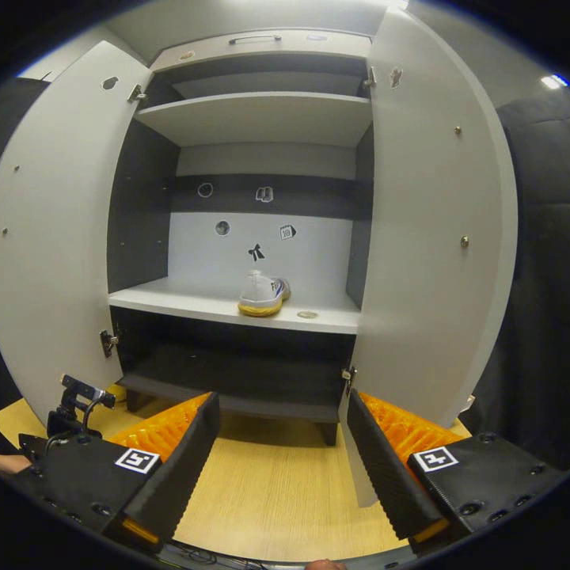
Before I do anything, I need to know how wide the shoe @ column 267, row 291 is.
65 mm.
The shoe @ column 267, row 291 is how far from the camera?
384 mm.
